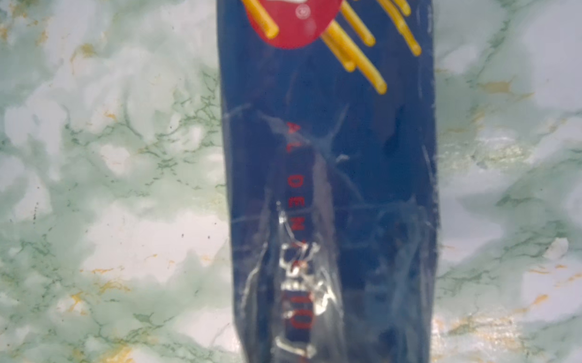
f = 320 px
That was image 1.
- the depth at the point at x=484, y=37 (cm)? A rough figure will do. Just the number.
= 13
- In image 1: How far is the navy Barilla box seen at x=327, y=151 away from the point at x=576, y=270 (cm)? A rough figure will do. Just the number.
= 13
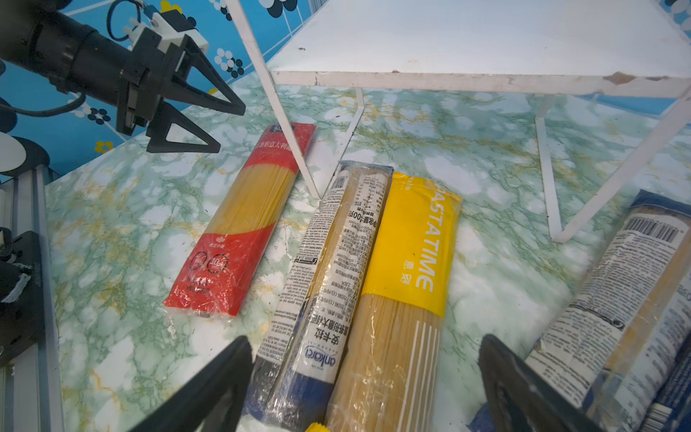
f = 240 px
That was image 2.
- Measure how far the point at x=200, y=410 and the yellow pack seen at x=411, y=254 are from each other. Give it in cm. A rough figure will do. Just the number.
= 19
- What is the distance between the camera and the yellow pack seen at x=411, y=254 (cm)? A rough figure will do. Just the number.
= 24
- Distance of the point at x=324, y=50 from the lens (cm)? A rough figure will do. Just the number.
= 21
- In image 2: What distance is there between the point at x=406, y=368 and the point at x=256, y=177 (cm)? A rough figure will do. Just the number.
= 28
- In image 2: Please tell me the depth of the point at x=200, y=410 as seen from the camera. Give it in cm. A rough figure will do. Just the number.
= 6
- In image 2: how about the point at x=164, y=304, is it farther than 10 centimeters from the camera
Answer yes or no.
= Yes
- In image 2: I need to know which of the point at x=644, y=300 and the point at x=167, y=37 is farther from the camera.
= point at x=167, y=37
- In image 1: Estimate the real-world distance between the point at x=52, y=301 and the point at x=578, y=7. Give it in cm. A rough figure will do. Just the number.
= 34
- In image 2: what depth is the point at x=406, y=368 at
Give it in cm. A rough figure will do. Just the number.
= 18
